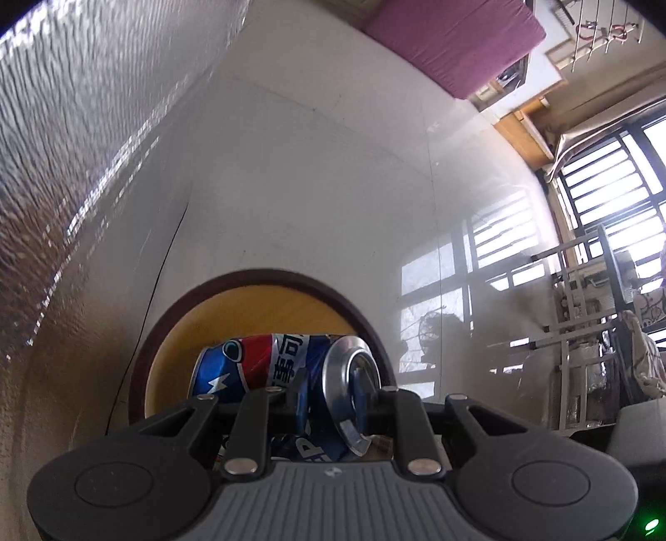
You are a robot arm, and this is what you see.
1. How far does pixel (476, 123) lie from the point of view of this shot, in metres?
1.496
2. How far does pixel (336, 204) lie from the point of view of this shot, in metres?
0.702
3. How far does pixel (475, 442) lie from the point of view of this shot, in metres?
0.065
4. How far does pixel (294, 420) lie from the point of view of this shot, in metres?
0.093
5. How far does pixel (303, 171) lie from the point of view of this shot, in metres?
0.676
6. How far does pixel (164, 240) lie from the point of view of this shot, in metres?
0.458
